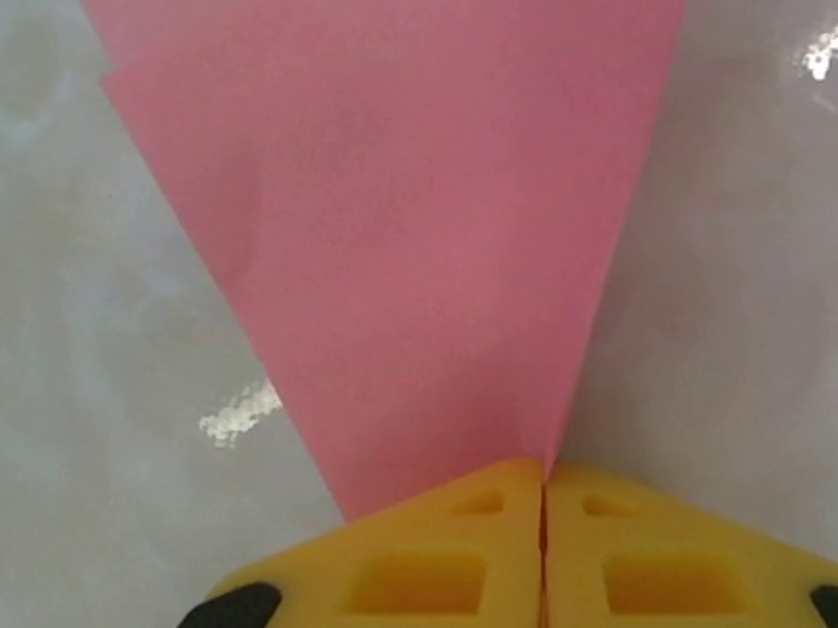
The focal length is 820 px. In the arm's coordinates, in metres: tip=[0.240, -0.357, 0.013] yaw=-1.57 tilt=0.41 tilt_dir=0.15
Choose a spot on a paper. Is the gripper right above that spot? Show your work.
Paper: pixel (408, 92)
Spot straight below the gripper: (547, 494)
Offset right in the image ~ -0.016 m
Offset up in the image ~ 0.046 m
Image right, in the arm's axes = (cos(yaw), sin(yaw)) = (cos(-1.57), sin(-1.57)) = (0.001, -1.000)
Image up, in the arm's axes = (-sin(yaw), cos(yaw)) = (1.000, 0.001)
Move = offset right * image right + offset up * image up = -0.016 * (0.001, -1.000) + 0.046 * (1.000, 0.001) = (0.046, 0.016) m
Target = tip + move = (0.240, -0.357) + (0.046, 0.016) = (0.286, -0.341) m
Distance to move = sqrt(0.046**2 + 0.016**2) = 0.049 m
Lined up (within 0.02 m)? 0.049 >= 0.02, so no
